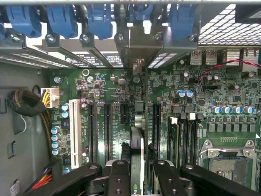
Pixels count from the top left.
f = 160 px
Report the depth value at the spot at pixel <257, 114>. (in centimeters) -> 20.5 cm
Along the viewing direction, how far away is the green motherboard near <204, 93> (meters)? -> 0.203 m
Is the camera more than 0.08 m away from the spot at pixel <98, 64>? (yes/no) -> Yes
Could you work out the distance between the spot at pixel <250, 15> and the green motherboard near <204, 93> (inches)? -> 5.7 in
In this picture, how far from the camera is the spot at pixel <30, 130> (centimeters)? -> 17.8 cm
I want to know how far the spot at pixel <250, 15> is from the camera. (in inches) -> 2.7 in
